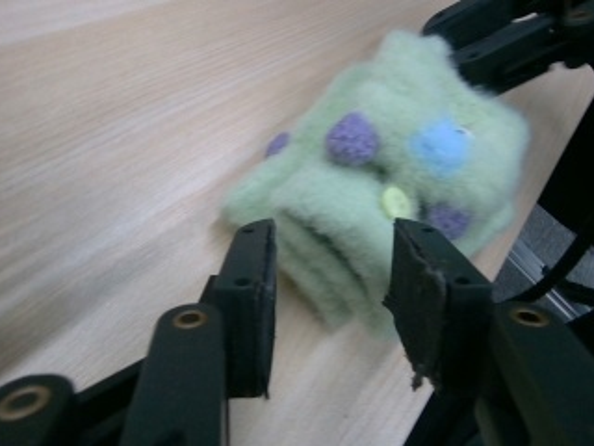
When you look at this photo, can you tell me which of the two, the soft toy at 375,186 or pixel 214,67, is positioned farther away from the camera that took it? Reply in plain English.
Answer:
Of the pair the soft toy at 375,186 and pixel 214,67, the one farther out is pixel 214,67.
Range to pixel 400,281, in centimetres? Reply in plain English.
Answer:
The z-distance from the camera to pixel 400,281 is 9.2 centimetres.
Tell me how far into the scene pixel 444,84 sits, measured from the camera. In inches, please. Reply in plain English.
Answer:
Seen from the camera, pixel 444,84 lies at a depth of 5.7 inches.
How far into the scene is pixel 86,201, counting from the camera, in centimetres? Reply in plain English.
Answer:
The z-distance from the camera to pixel 86,201 is 12.4 centimetres.
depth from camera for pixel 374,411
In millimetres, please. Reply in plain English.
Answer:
The distance between the lens and pixel 374,411 is 129 millimetres.
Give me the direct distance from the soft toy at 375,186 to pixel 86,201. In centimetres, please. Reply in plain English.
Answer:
The soft toy at 375,186 and pixel 86,201 sit about 9.0 centimetres from each other.
